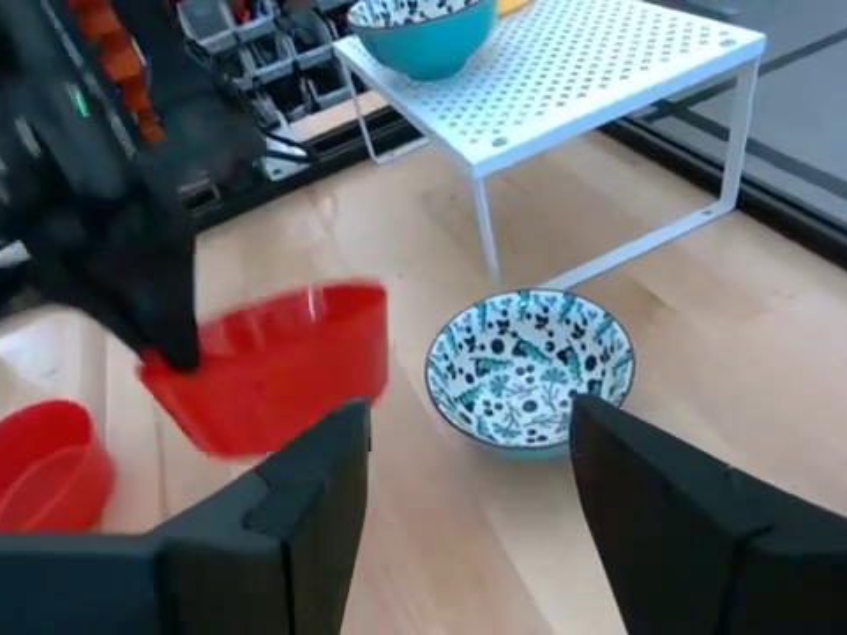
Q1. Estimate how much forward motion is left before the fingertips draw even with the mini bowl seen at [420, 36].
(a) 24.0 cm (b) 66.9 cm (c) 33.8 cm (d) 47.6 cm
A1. (c) 33.8 cm

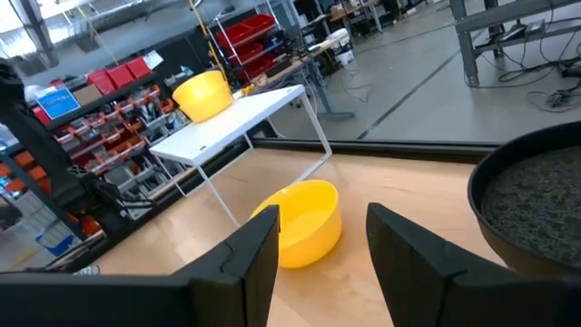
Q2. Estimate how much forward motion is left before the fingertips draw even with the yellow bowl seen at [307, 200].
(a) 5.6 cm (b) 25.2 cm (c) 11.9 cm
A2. (b) 25.2 cm

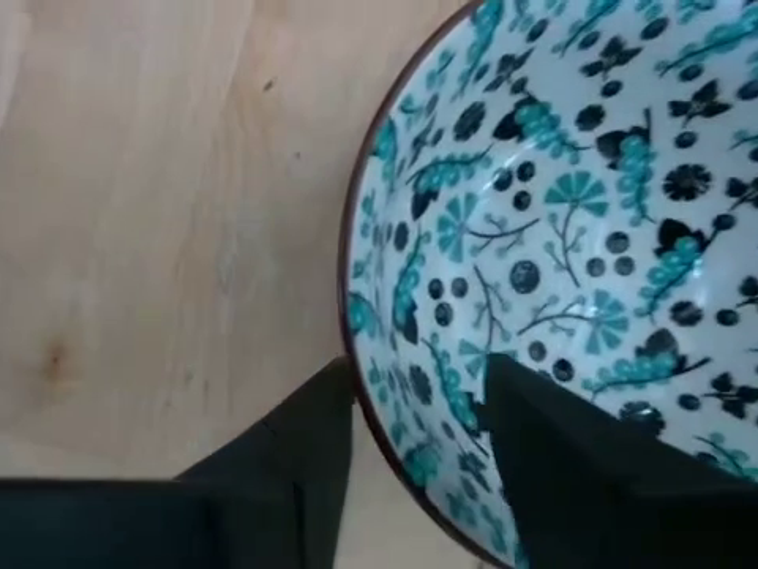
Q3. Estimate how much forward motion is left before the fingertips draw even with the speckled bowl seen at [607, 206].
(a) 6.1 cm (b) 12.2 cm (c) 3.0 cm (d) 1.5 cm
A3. (c) 3.0 cm

